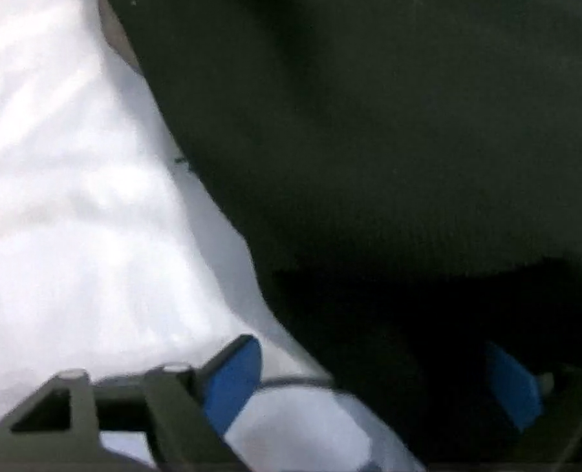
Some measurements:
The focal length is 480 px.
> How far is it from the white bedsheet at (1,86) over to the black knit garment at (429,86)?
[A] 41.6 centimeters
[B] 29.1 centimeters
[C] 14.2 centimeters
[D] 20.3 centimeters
[D] 20.3 centimeters
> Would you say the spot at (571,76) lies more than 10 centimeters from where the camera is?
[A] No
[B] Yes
[B] Yes
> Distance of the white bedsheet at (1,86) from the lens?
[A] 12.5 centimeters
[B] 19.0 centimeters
[B] 19.0 centimeters
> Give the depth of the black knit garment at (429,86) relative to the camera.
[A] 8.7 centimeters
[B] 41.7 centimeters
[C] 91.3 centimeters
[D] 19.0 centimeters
[D] 19.0 centimeters
